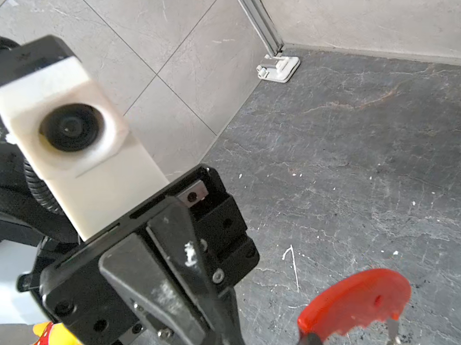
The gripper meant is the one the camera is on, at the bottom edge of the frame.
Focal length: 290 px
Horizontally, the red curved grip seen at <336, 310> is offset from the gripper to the right.
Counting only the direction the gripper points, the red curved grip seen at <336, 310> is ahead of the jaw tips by 23 mm.
